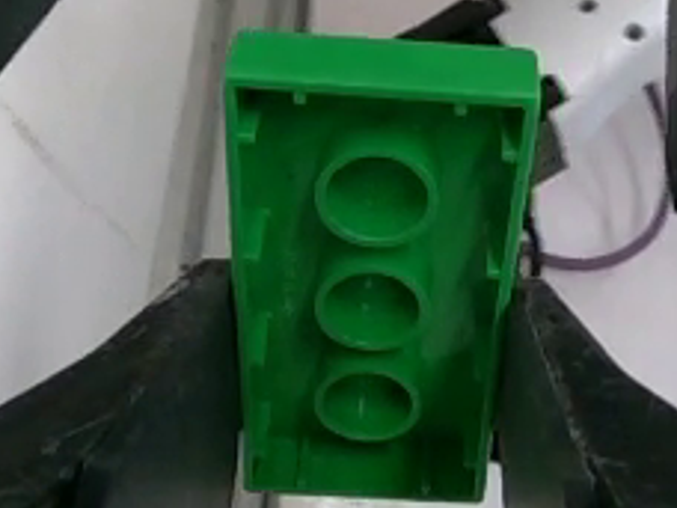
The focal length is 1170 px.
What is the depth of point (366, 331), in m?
0.13
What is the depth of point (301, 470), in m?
0.15
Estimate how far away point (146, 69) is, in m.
0.60
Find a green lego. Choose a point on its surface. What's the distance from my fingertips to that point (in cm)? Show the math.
Where the fingertips would meet: pixel (368, 299), depth ≈ 14.9 cm
Green lego: pixel (375, 262), depth ≈ 12.8 cm
Ahead = object depth - fingertip depth = 12.8 - 14.9 = -2.1 cm
Right of the fingertips ≈ 0.2 cm
Down from the fingertips ≈ -0.6 cm
Straight-line distance = √(ahead² + right² + down²) = √((-2.1)² + 0.2² + (-0.6)²) = 2.2 cm
